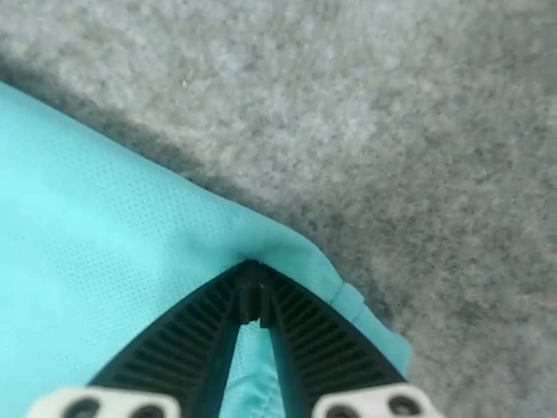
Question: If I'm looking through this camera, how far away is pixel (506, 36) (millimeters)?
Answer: 102 millimeters

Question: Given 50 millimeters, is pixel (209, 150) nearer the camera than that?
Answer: nope

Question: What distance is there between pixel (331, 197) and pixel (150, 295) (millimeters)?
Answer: 61 millimeters

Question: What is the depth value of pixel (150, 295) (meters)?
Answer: 0.116 meters

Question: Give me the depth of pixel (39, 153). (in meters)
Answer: 0.100 meters

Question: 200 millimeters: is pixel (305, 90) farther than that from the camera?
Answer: nope

